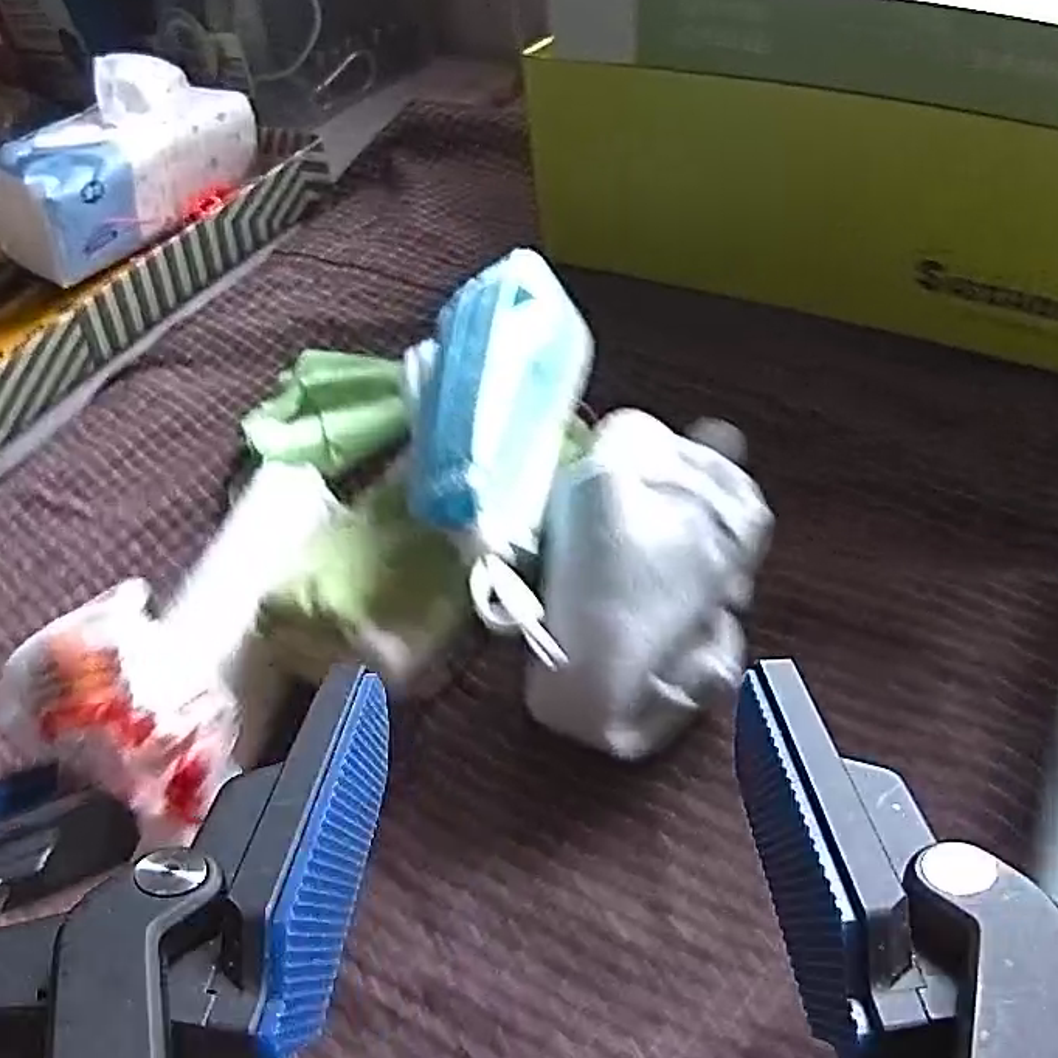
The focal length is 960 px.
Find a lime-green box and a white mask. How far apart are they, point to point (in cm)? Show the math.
Lime-green box: pixel (883, 196), depth ≈ 32.0 cm
White mask: pixel (650, 584), depth ≈ 23.0 cm
Difference in the image plane ≈ 15.5 cm
Depth difference = 32.0 - 23.0 = 9.0 cm
Total distance = √(difference in the image plane² + depth difference²) = √(15.5² + 9.0²) = 17.9 cm
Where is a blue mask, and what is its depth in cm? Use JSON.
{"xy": [495, 382], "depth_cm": 24.4}
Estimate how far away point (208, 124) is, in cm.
48.3
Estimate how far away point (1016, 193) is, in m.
0.29
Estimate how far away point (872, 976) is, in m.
0.07
